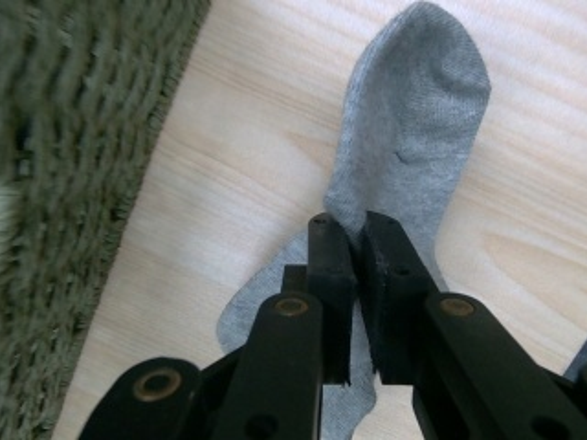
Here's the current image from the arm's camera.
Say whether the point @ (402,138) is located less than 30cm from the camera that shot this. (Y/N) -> Y.
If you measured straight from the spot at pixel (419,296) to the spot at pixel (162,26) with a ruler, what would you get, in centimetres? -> 11
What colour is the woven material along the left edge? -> Dark green
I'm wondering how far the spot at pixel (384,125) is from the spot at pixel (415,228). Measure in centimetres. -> 5
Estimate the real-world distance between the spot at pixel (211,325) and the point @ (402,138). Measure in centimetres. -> 11
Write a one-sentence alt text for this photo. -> A black gripper pinches a grey sock on a pale wooden surface beside a woven green item.
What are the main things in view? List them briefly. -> Sock, black gripper, woven green item, wooden surface
